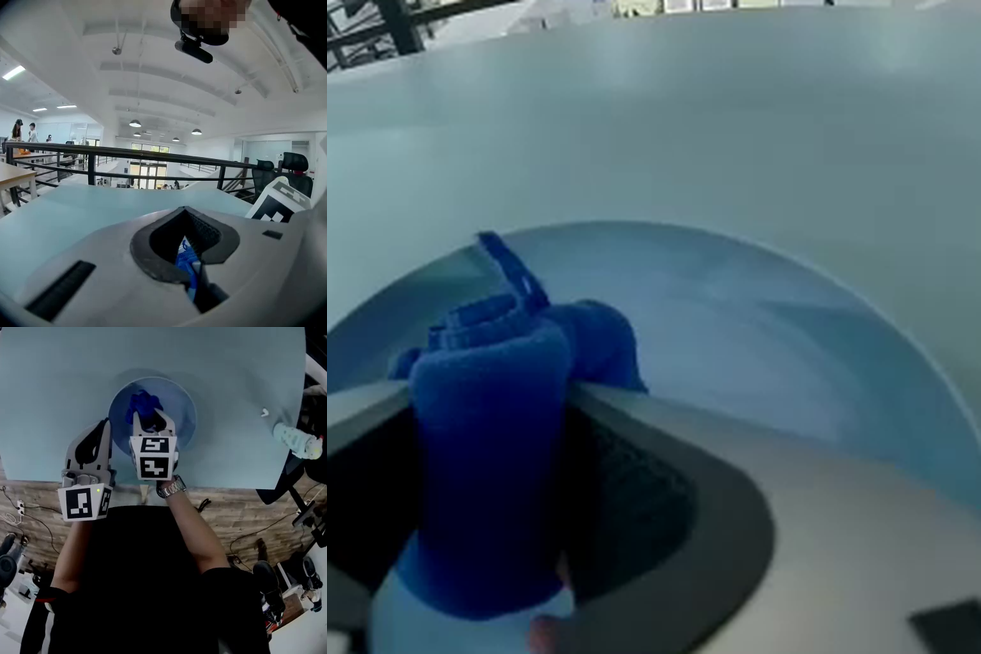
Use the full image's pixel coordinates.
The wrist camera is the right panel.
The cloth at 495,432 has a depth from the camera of 8.6 centimeters.
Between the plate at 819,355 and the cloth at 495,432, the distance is 12.4 centimeters.
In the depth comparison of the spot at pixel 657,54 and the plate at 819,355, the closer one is the plate at 819,355.
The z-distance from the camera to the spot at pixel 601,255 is 17.2 centimeters.
